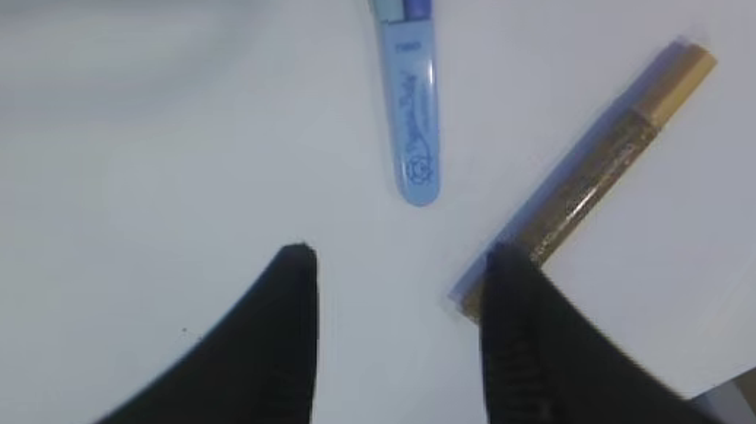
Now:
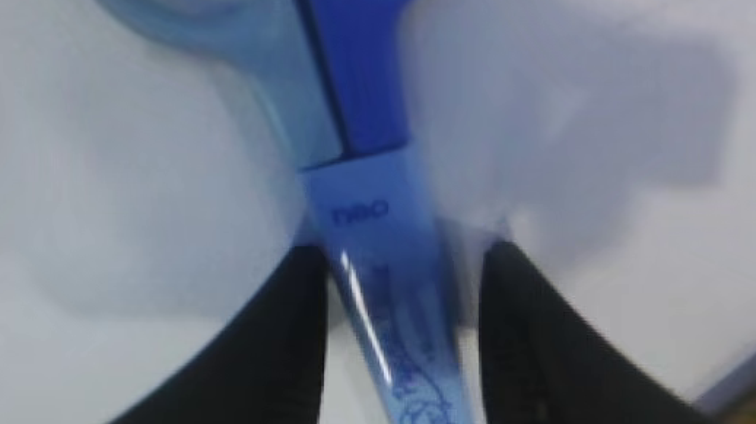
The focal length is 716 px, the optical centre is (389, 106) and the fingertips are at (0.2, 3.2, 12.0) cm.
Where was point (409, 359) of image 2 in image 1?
[416, 129]
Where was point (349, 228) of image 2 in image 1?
[401, 54]
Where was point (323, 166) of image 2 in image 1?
[395, 23]
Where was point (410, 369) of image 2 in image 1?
[416, 135]
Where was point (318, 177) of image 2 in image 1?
[392, 28]
